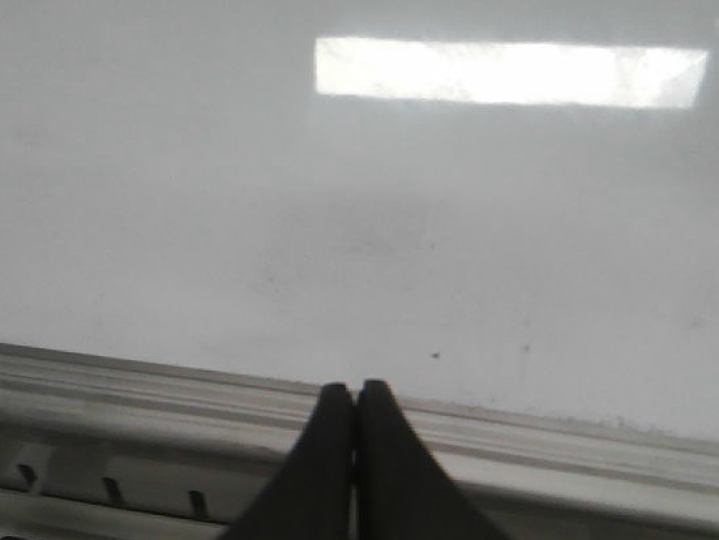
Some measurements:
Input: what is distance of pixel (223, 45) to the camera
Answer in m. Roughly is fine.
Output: Roughly 0.20m.
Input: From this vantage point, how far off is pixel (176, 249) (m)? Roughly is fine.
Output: Roughly 0.21m.
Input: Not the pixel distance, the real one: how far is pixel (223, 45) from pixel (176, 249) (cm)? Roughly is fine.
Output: Roughly 7cm.
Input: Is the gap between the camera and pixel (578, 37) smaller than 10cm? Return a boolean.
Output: False
